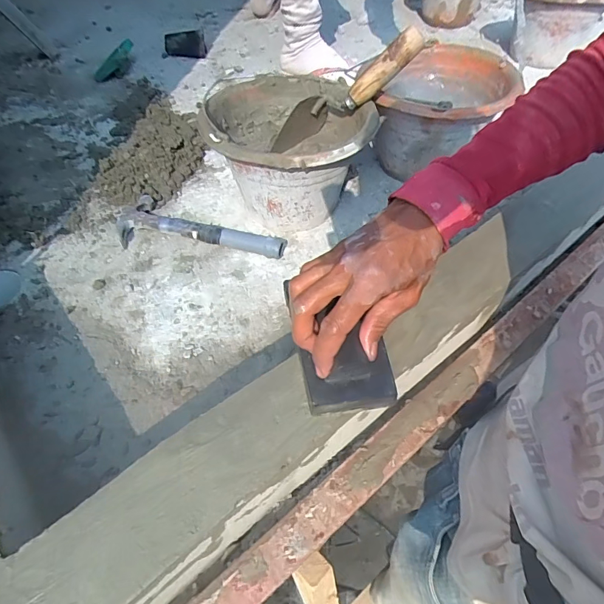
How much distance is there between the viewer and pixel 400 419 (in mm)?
388

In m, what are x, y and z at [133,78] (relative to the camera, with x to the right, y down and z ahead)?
(-0.432, -0.574, 1.038)

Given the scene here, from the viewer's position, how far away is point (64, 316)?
542 mm

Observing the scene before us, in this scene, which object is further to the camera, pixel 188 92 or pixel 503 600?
pixel 188 92

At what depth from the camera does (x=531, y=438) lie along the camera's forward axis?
1.111ft

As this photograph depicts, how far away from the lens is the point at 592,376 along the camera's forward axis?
11.62 inches

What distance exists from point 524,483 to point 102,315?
1.681 ft

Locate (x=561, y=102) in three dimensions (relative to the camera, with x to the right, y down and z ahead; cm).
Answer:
(21.4, -16.5, 33.3)

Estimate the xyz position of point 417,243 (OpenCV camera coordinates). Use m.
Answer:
(0.092, -0.047, 0.321)

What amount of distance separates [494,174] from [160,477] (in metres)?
0.352

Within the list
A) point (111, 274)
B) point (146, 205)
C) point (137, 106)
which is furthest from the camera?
point (137, 106)

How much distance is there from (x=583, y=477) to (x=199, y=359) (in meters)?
0.392

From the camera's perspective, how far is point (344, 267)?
32.1cm

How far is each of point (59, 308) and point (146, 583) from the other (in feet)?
1.346

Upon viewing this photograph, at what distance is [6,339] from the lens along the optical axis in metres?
0.509

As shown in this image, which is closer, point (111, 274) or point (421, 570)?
point (421, 570)

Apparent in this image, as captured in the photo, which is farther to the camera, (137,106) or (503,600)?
(137,106)

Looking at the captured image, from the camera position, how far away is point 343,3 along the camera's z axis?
1509 mm

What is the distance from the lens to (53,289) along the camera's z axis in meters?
0.571

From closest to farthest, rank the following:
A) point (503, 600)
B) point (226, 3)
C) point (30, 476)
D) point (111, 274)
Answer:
point (503, 600) < point (30, 476) < point (111, 274) < point (226, 3)

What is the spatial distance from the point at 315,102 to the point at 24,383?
54.2 centimetres

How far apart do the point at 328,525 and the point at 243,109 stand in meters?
0.604

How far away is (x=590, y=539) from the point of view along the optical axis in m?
0.245
